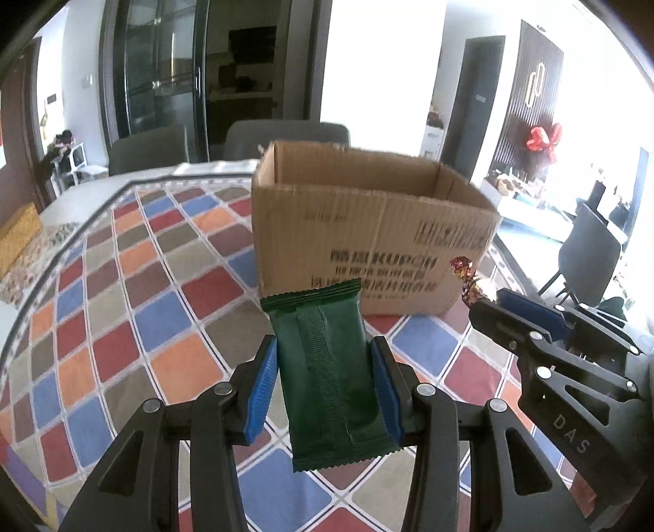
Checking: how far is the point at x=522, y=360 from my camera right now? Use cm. about 8.0 cm
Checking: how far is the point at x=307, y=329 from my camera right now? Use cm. about 11.5 cm
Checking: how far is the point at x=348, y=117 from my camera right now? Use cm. about 115.0 cm
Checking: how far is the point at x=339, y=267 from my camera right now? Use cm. about 22.4 cm
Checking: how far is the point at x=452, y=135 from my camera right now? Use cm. about 267.6 cm
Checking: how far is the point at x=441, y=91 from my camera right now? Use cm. about 259.3 cm
